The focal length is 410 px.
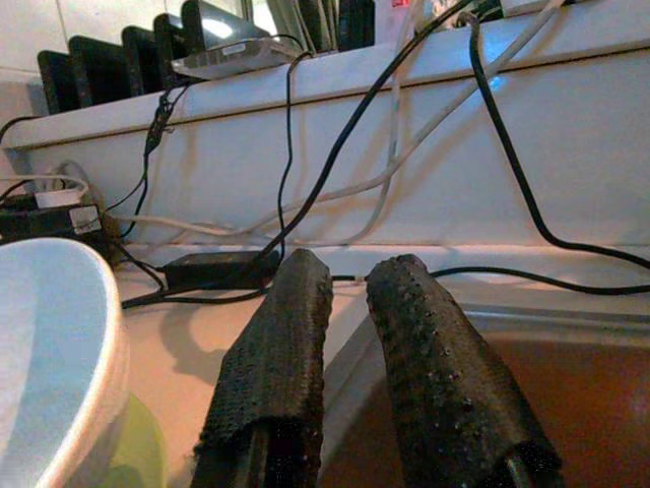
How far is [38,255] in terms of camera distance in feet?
0.599

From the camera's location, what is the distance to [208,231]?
0.519 m

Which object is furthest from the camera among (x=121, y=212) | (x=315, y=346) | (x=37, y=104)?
(x=37, y=104)

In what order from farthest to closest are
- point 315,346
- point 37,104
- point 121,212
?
point 37,104 > point 121,212 > point 315,346

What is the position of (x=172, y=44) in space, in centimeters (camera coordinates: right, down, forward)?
(-21.1, -27.9, 56.5)

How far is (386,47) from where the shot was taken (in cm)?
37.2

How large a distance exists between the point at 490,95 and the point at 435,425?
284 mm

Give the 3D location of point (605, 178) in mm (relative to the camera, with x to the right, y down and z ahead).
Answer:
(242, -55, 340)

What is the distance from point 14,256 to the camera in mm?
184

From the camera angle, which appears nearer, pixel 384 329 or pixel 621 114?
pixel 384 329

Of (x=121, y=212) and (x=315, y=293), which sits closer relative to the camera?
(x=315, y=293)

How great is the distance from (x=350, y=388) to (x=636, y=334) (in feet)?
0.710

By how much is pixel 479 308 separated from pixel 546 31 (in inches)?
9.11

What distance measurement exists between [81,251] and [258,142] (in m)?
0.319

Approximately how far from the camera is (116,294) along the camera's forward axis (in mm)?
144

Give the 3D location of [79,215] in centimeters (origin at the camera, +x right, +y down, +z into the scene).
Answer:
(-33.0, -3.8, 54.9)

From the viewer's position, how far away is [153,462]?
210 mm

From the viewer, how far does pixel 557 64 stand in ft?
1.086

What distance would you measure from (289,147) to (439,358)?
399 mm

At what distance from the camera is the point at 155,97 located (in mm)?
502

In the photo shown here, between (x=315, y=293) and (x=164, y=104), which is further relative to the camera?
(x=164, y=104)

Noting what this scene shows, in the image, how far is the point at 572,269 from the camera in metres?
0.360

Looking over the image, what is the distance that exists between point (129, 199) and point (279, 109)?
11.18 inches
